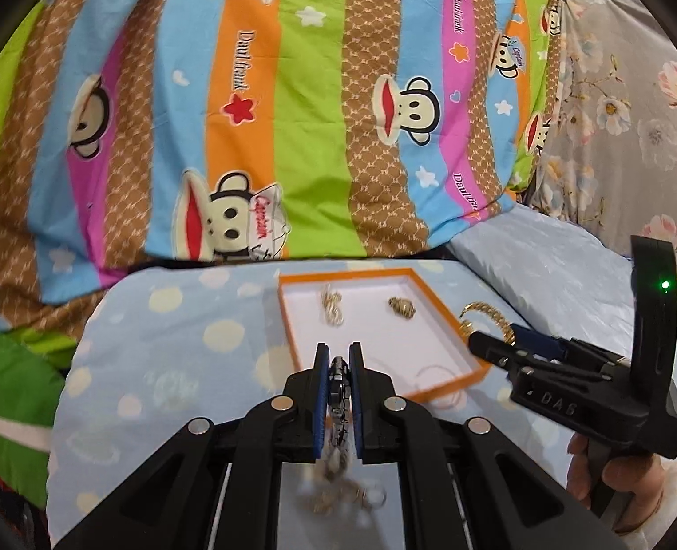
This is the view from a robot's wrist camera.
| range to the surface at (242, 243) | 44.7 cm |
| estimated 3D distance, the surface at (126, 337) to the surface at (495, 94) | 109.7 cm |
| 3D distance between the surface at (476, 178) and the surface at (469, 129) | 15.2 cm |
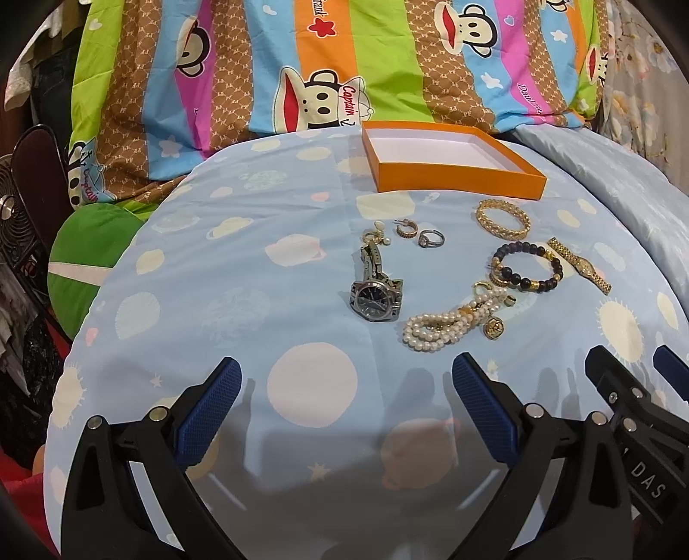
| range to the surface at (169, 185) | 47.5 cm |
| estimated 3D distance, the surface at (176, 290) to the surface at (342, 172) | 22.0 cm |
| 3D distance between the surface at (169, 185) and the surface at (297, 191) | 41.9 cm |
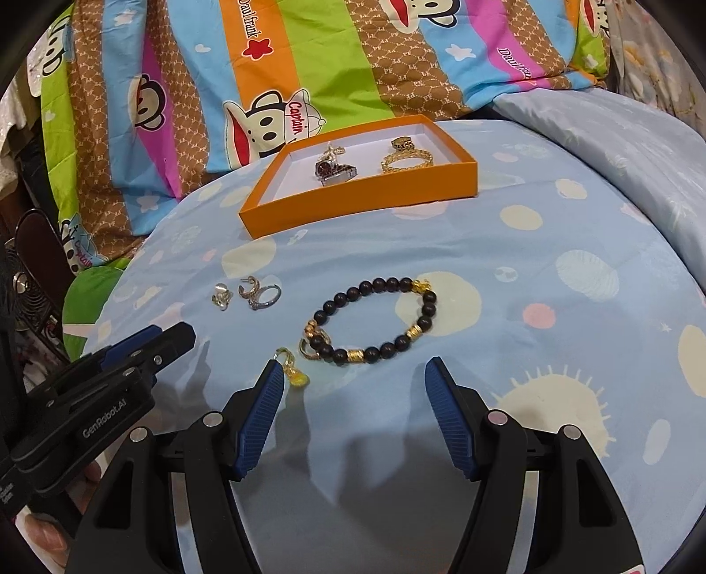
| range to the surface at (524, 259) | 14.8 cm |
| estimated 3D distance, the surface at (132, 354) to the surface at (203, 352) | 6.5 cm |
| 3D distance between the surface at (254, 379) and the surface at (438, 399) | 10.1 cm |
